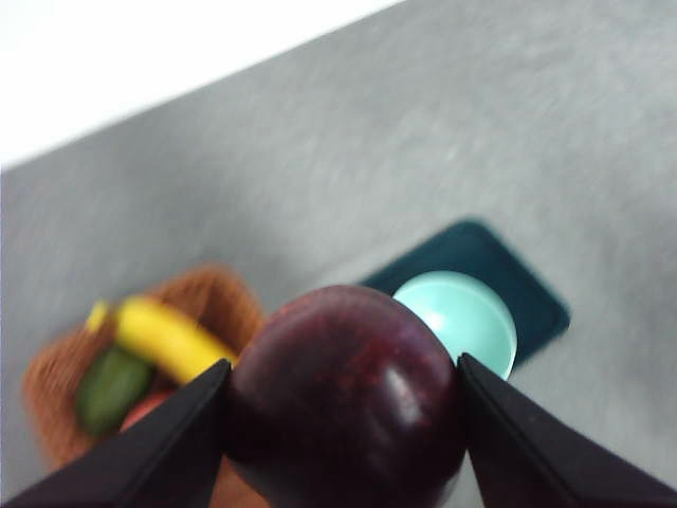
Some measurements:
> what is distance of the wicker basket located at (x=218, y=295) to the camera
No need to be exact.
45 cm
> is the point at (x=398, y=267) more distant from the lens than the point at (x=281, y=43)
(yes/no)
No
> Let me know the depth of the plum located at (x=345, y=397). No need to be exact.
10 cm
